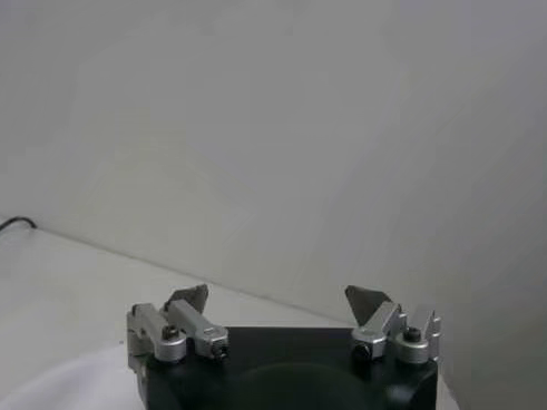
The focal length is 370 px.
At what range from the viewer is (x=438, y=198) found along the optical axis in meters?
0.507

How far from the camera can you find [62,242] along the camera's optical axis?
577 mm

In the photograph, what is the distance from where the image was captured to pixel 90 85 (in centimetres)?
54.9

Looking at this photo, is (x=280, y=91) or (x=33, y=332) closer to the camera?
(x=33, y=332)

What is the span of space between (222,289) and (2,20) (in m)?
0.542

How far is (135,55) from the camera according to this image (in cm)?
53.0

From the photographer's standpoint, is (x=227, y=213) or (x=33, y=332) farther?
(x=227, y=213)

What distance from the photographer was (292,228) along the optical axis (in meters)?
0.544

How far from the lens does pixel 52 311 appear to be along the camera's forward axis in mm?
409

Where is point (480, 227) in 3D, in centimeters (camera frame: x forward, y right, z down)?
(50.7, 28.4, 3.1)

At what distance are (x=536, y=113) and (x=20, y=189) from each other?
30.61 inches

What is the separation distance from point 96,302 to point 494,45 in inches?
23.31

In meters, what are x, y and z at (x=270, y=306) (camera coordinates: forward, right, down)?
(0.551, -0.006, 0.154)

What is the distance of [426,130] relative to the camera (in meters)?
0.492

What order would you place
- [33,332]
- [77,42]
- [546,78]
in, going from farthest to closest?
[77,42] → [546,78] → [33,332]

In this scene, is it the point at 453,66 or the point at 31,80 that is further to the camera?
the point at 31,80

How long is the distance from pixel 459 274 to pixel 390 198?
0.147m

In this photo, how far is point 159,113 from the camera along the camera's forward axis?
1.771 ft

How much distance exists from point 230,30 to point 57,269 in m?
0.411

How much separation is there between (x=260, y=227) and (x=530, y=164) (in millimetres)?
372

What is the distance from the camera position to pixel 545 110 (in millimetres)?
468

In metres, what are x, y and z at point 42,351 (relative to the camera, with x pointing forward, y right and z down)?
(0.349, -0.228, 0.145)

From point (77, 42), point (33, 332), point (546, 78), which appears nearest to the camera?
point (33, 332)
